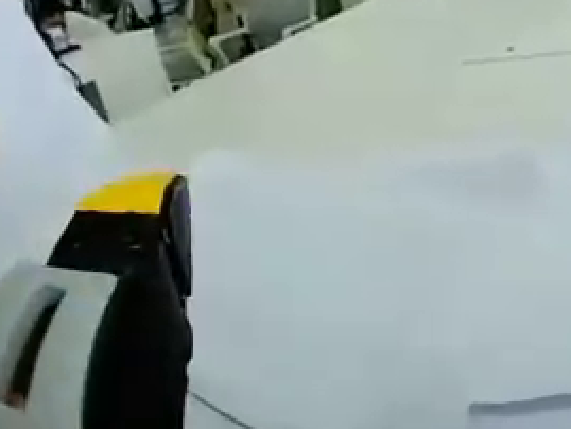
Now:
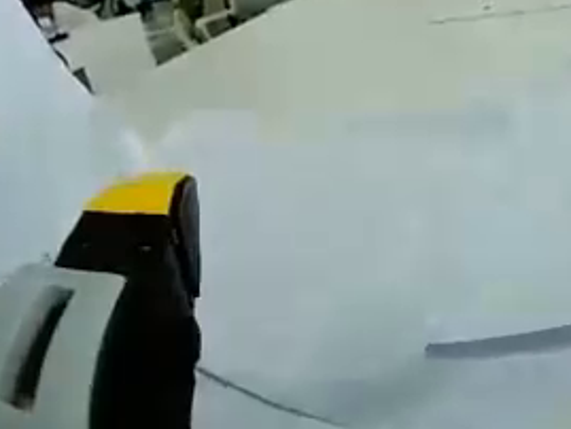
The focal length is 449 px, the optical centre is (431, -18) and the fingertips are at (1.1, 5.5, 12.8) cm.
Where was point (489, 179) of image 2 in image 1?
[514, 234]
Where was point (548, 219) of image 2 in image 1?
out of view
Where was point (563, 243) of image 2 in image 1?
out of view
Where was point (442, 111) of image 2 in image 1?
[467, 161]
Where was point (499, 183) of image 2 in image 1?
[524, 239]
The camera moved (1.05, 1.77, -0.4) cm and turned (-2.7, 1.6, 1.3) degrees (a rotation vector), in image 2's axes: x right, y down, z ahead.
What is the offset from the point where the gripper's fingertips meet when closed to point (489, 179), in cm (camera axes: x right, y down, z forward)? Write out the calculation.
In image 1: (514, 234)
Lens distortion: too large to triangulate
Estimated depth: about 20.9 cm
Right of the camera: about 2.9 cm
Down from the camera: about 9.9 cm
From the fingertips = (right, down, depth) - fingertips = (2.9, 9.9, 20.9) - (1.1, 5.5, 12.8) = (1.8, 4.4, 8.1) cm
Between the fingers? no
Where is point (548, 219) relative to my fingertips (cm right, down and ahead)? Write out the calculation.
In image 1: out of view, so can't triangulate
Estimated depth: about 16.8 cm
Right of the camera: about 5.0 cm
Down from the camera: about 10.2 cm
From the fingertips = (right, down, depth) - fingertips = (5.0, 10.2, 16.8) - (1.1, 5.5, 12.8) = (3.9, 4.7, 4.0) cm
Between the fingers? no
